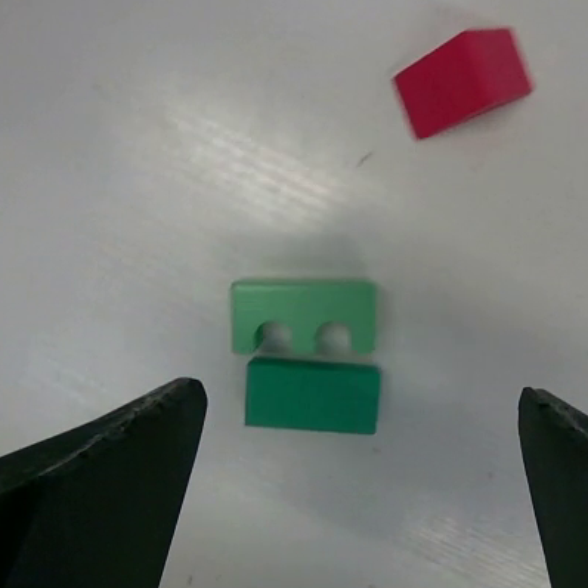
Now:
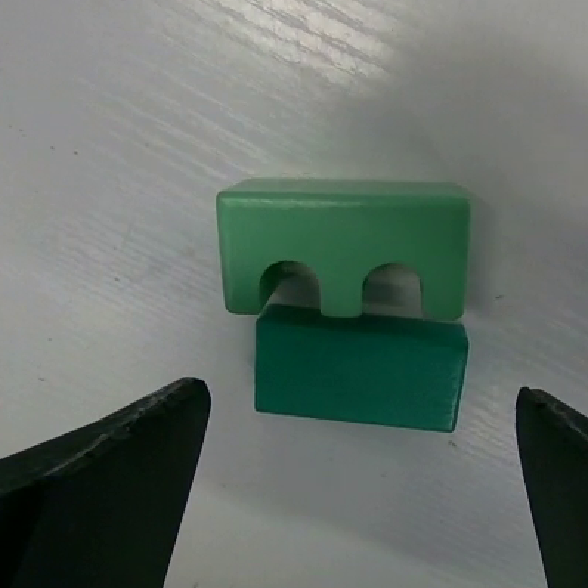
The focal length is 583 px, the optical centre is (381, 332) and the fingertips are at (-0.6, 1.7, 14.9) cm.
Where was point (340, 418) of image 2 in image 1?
[301, 425]
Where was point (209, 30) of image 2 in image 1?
[222, 193]
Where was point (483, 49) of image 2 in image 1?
[379, 205]
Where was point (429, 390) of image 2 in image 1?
[358, 406]
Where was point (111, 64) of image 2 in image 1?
[162, 211]
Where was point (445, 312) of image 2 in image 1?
[362, 347]
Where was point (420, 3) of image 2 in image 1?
[343, 181]
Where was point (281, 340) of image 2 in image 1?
[263, 374]
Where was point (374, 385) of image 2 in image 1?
[323, 401]
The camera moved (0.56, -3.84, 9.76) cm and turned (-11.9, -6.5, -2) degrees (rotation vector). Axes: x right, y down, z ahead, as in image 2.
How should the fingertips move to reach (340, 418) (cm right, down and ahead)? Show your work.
Same point in image 1: (301, 425)
Lens distortion: small
With the camera's turn undone = (301, 425) rotated by (11.9, 6.5, 2) degrees = (367, 301)
Shift in y = 301 - 418 = -117 px
Pixels from centre = 301 - 332 = -31 px
Depth = (focal length * move down - pixels from centre * move ahead) / shift = (583 * (-3.84) - (-31) * 9.76) / (-117) = (-2238.72 - (-302.56)) / (-117) = -1936.16 / (-117) = 16.5 cm
Right of the camera = (x - centre x) * depth / focal length = (340 - 381) * 16.5 / 583 = -1.2 cm
Down from the camera = (y - centre y) * depth / focal length = (418 - 332) * 16.5 / 583 = 2.4 cm
From the fingertips = (right, down, depth) - fingertips = (-1.2, 2.4, 16.5) - (-0.6, 1.7, 14.9) = (-0.6, 0.7, 1.6) cm
If I closed now, would that point be between the fingertips? maybe
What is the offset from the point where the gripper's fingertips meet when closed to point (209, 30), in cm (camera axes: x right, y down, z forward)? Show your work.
Same point in image 1: (222, 193)
Lens distortion: small
With the camera's turn undone = (222, 193) rotated by (11.9, 6.5, 2) degrees = (290, 57)
Shift in x = 290 - 209 = 81 px
Pixels from centre = 290 - 381 = -91 px
Depth = (focal length * move right - pixels from centre * move ahead) / shift = (583 * 0.56 - (-91) * 9.76) / 81 = (326.48 - (-888.16)) / 81 = 1214.64 / 81 = 15.0 cm
Right of the camera = (x - centre x) * depth / focal length = (209 - 381) * 15.0 / 583 = -4.4 cm
Down from the camera = (y - centre y) * depth / focal length = (30 - 332) * 15.0 / 583 = -7.8 cm
From the fingertips = (right, down, depth) - fingertips = (-4.4, -7.8, 15.0) - (-0.6, 1.7, 14.9) = (-3.8, -9.5, 0.1) cm
If I closed now, would that point be between the fingertips? no
